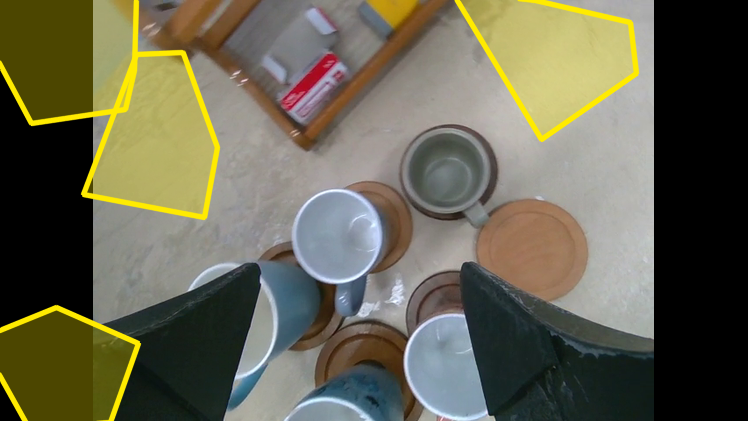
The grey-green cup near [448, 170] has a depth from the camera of thirty-one centimetres.
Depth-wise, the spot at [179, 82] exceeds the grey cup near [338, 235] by ten centimetres.
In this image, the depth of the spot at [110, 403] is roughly six centimetres.
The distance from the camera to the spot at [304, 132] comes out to thirty-four centimetres.
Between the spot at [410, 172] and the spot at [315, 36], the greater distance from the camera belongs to the spot at [315, 36].
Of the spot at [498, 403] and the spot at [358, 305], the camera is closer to the spot at [498, 403].
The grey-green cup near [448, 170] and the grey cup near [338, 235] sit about twelve centimetres from each other.
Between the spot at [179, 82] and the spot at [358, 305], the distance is thirty-six centimetres.
